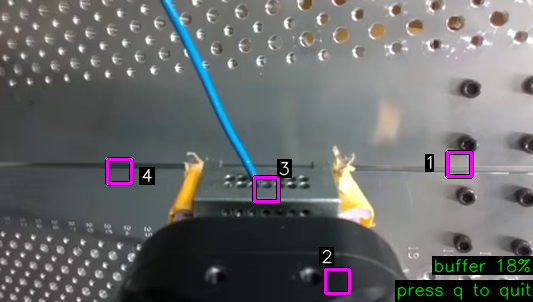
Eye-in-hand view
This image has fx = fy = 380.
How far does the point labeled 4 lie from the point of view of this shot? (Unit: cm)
30.1
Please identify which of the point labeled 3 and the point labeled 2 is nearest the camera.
point labeled 2
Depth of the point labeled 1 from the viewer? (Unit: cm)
21.5
